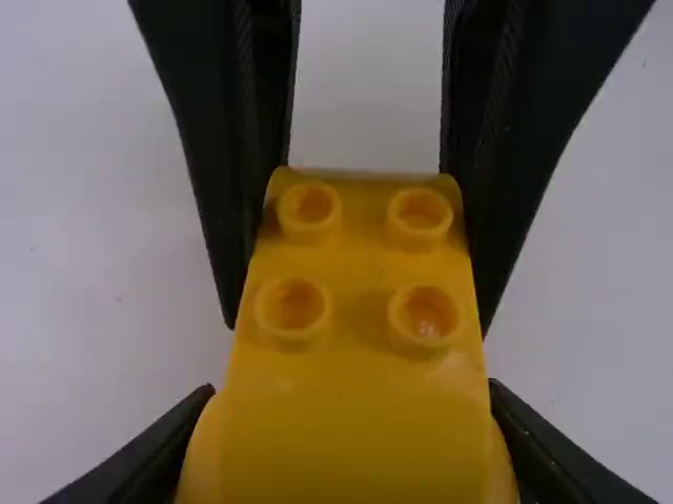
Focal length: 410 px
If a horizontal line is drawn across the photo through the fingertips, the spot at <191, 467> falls below it.
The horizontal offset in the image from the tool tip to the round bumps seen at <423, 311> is 10 millimetres right.
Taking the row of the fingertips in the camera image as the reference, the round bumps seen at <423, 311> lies above it.
